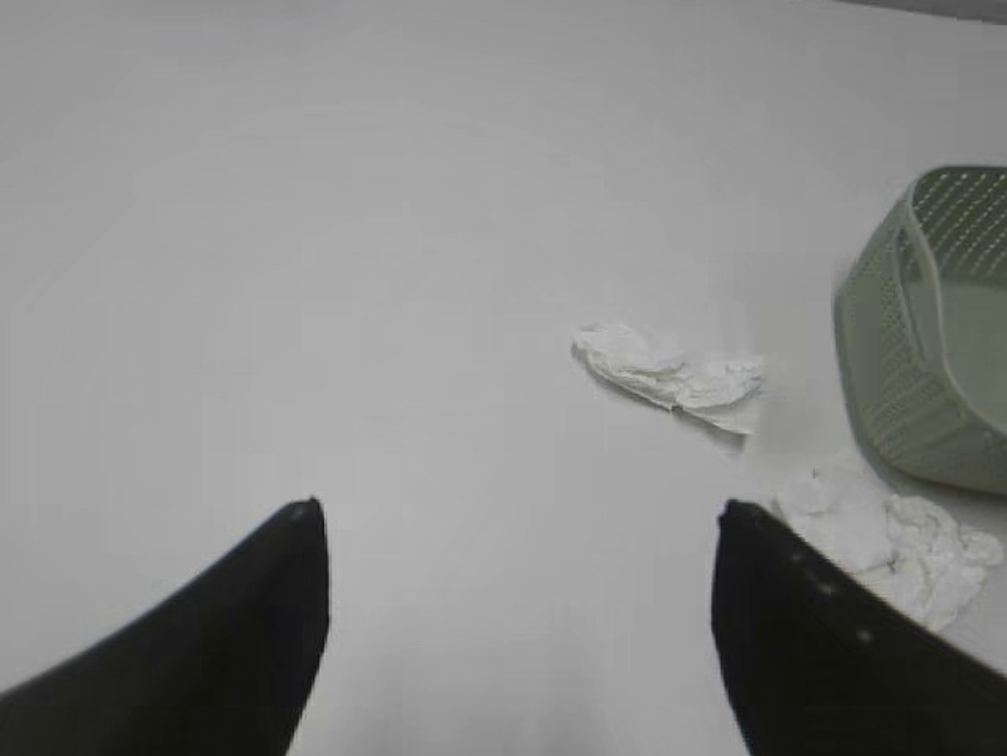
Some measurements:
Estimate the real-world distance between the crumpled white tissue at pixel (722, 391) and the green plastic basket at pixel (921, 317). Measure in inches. 4.0
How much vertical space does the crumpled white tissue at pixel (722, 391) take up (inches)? 1.1
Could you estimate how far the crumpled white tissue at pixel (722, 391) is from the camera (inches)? 16.0
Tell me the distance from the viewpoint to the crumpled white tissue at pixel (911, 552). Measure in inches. 15.3
